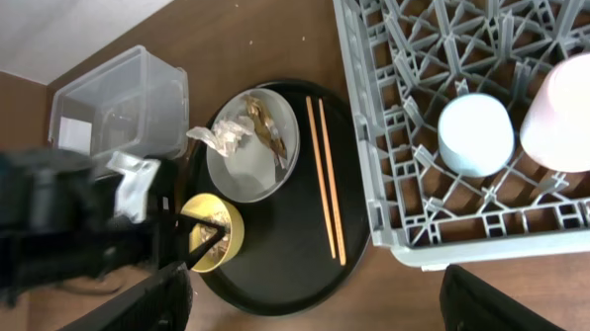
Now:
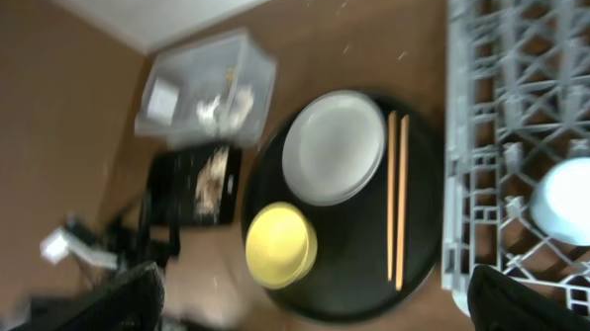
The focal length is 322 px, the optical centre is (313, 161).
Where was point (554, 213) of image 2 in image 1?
[455, 152]
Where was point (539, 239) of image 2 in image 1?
[452, 180]
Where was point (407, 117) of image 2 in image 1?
[321, 98]
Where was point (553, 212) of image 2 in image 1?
[453, 151]
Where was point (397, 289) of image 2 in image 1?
[342, 264]
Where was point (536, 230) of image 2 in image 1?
[448, 172]
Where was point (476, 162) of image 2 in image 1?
[388, 123]
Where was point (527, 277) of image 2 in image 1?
[450, 216]
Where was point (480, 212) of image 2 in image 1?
[401, 169]
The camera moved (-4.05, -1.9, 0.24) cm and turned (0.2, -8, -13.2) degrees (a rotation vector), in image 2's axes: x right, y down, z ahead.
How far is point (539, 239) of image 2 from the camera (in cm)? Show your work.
Match in image 1: (452, 180)
Lens distortion: small
Corrected for the turn = (452, 180) rotated by (-0.2, 8, 13.2) degrees = (500, 222)
Disparity in x = 500 - 539 = -39 px
Pixels from centre = 500 - 313 = 187 px
Depth = (focal length × move right - pixels from centre × move ahead) / disparity = (322 × (-4.05) - 187 × 0.24) / (-39) = (-1304.1 - 44.88) / (-39) = -1348.98 / (-39) = 34.6 cm
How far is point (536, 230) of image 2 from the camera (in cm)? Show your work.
Match in image 1: (448, 172)
Lens distortion: small
Corrected for the turn = (448, 172) rotated by (-0.2, 8, 13.2) degrees = (497, 212)
Disparity in x = 497 - 536 = -39 px
Pixels from centre = 497 - 313 = 184 px
Depth = (focal length × move right - pixels from centre × move ahead) / disparity = (322 × (-4.05) - 184 × 0.24) / (-39) = (-1304.1 - 44.16) / (-39) = -1348.26 / (-39) = 34.6 cm
